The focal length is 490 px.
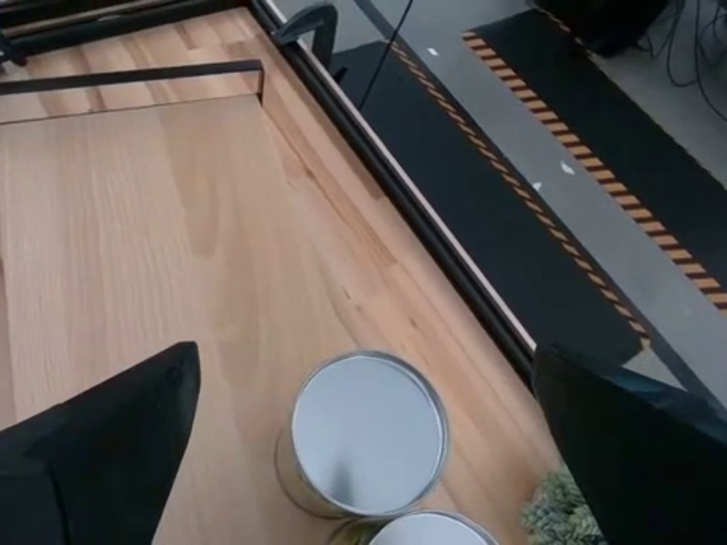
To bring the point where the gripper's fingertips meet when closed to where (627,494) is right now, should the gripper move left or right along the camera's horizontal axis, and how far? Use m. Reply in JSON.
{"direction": "right", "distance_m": 0.040}

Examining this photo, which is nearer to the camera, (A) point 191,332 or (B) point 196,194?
(A) point 191,332

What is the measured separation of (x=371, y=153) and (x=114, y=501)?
0.54 metres

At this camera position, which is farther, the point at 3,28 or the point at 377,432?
the point at 3,28

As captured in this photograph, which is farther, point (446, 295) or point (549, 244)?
point (549, 244)

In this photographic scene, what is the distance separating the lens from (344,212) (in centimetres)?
54.9

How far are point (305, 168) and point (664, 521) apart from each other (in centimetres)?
52.5

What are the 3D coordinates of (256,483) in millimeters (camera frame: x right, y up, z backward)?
(-60, -119, -271)

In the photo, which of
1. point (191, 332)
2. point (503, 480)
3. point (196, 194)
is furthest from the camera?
point (503, 480)

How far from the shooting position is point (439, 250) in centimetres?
54.1

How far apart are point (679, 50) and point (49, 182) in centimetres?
286.6

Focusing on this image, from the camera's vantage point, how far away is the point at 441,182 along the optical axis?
5.607 feet

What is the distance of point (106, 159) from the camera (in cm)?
34.3

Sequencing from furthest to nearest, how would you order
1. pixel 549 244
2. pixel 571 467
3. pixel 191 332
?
pixel 549 244, pixel 191 332, pixel 571 467

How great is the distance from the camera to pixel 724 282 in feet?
5.88

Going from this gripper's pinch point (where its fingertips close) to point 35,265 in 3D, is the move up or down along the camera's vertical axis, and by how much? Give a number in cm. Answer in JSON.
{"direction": "up", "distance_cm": 2.3}

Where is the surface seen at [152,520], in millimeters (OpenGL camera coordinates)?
(-36, -42, -81)

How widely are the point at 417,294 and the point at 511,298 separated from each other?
1099 mm

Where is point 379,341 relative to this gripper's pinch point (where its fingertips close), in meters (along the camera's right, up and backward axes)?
(0.012, -0.049, -0.379)

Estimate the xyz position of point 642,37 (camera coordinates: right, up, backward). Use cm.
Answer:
(126.0, 106.7, -231.4)

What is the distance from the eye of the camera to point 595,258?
5.607ft

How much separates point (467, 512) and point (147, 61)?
60.7 centimetres

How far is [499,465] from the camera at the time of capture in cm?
46.0

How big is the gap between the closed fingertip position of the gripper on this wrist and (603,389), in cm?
4.5

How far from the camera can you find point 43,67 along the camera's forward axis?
0.55 metres

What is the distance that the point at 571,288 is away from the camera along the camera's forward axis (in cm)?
162.6

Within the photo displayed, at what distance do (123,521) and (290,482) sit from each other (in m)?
0.22
